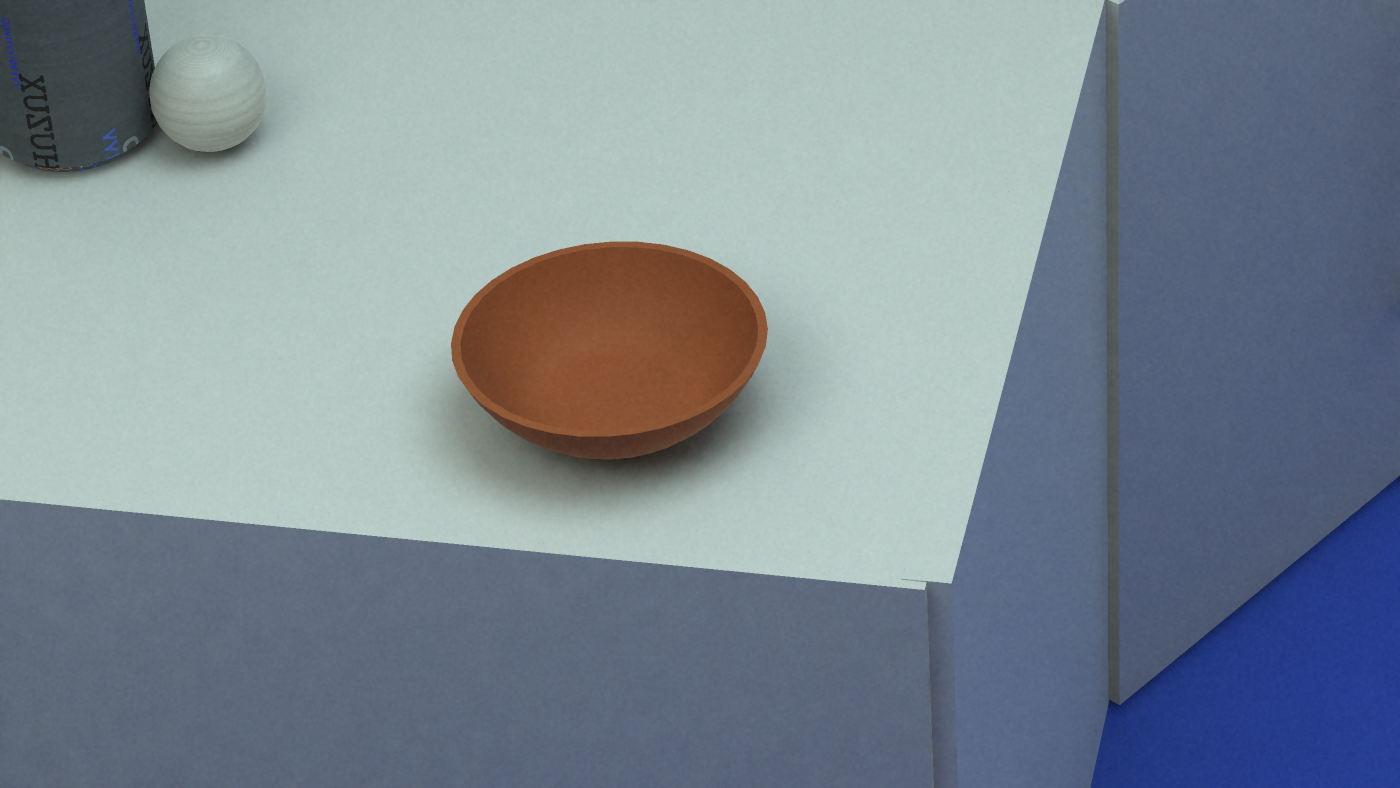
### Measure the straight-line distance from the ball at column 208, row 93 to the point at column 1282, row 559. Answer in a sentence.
I get 2 feet.

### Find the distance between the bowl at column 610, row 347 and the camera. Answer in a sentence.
That's 5 feet.

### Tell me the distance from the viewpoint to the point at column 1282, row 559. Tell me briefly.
Maybe 6 feet.

